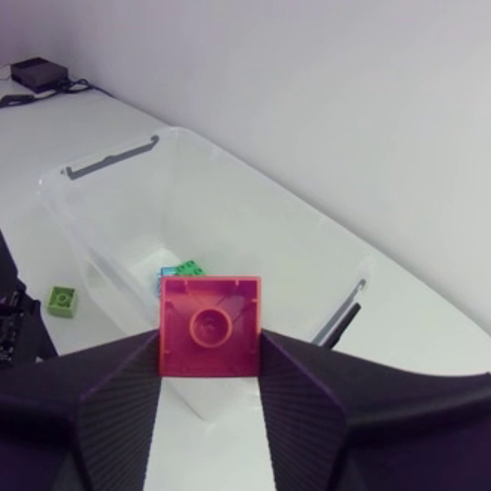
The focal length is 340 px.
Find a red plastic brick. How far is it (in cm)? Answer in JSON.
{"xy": [209, 309], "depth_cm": 9.8}
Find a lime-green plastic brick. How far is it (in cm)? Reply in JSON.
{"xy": [64, 297], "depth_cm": 38.5}
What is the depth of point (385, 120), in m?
0.462
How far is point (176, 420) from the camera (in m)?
0.325
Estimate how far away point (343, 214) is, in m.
0.602
